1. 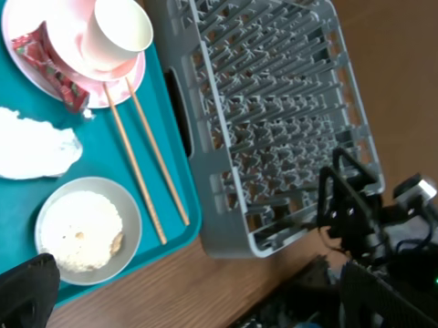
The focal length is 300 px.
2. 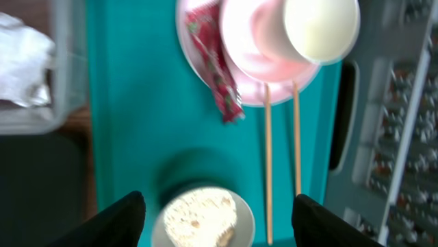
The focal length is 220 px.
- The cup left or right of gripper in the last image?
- right
